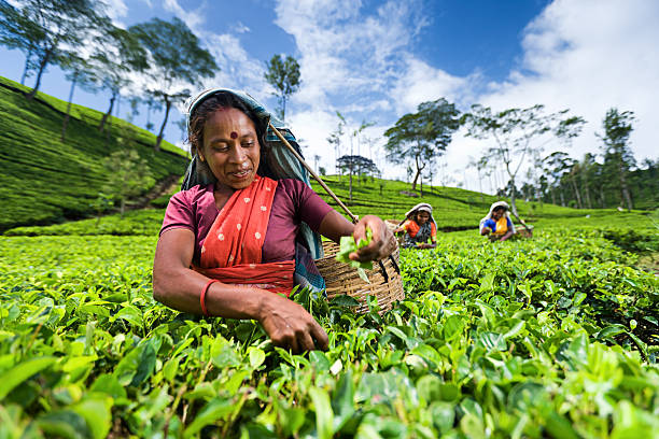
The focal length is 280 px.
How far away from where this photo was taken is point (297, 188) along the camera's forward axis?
1.73 m

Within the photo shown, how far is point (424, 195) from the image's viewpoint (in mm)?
41438

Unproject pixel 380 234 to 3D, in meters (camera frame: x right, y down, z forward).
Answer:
(0.20, 0.06, 1.10)

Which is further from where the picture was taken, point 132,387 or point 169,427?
point 132,387

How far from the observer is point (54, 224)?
48.4 feet

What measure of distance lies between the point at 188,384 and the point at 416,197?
38.0 meters

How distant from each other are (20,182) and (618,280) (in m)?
26.3

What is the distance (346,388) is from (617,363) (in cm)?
61

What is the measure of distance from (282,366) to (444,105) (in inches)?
1636

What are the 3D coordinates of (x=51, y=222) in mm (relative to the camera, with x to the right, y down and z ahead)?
(-14400, 139, 14508)

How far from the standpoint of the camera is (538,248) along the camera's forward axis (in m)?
3.63

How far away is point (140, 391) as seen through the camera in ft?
2.19

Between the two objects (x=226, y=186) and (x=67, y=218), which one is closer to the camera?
(x=226, y=186)

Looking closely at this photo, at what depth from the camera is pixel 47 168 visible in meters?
21.5

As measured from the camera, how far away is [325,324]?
1117 mm

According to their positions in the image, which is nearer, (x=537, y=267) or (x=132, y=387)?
(x=132, y=387)

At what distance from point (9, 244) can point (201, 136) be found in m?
9.77

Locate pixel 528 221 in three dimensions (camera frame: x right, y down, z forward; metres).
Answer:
(17.77, 0.14, 25.08)

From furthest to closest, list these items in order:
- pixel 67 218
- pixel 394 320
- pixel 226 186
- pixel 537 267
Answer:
pixel 67 218
pixel 537 267
pixel 226 186
pixel 394 320

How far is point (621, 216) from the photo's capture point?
18.8 metres

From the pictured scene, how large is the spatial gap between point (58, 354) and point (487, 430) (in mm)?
1016

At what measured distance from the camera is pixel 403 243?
21.7 feet

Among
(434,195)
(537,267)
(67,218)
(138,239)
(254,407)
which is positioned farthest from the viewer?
(434,195)
